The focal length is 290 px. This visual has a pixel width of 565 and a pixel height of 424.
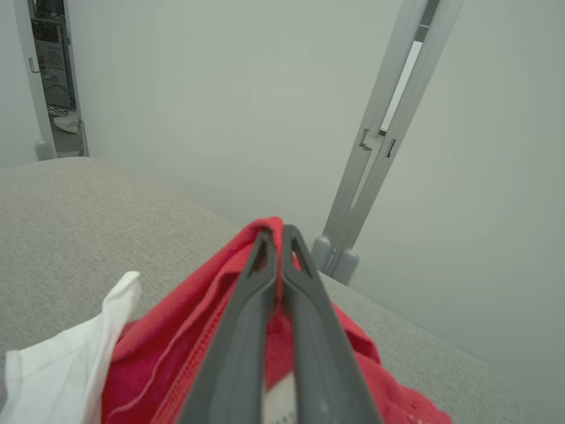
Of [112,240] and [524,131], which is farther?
[524,131]

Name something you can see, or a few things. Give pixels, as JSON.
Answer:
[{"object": "red fabric", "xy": [157, 353]}]

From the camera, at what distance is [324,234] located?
67.7 cm

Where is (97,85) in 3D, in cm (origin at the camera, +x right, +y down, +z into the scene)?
(-57.8, -39.5, 86.1)

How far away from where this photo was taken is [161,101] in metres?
0.76

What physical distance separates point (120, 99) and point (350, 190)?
28.51 inches

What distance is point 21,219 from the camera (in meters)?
0.34

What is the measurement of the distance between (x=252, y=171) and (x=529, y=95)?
0.52 meters

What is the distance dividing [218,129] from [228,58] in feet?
0.53

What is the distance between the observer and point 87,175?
46.8 centimetres

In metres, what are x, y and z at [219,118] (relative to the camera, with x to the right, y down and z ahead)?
(-0.154, -0.227, 0.695)

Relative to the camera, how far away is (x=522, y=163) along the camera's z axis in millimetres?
458

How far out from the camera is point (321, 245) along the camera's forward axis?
26.94 inches

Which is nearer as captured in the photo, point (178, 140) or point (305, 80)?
point (305, 80)

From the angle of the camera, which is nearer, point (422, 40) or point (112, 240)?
point (112, 240)

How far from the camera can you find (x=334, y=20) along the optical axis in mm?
508

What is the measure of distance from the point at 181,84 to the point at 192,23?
139 millimetres

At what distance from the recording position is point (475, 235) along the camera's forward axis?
52.8 centimetres
